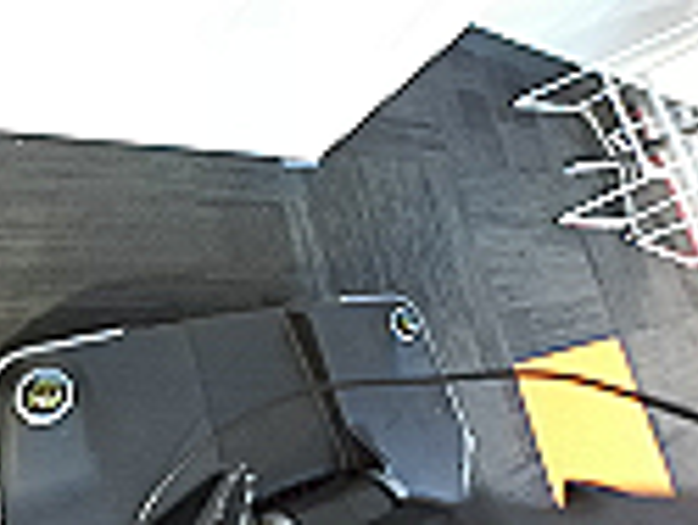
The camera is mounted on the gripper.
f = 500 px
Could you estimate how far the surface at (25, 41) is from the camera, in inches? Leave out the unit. 26.0
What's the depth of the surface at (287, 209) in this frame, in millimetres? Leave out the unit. 1148
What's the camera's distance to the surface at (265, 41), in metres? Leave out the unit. 0.794
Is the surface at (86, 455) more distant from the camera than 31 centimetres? Yes
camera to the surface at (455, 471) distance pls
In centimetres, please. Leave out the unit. 77.6
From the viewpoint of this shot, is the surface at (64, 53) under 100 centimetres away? Yes
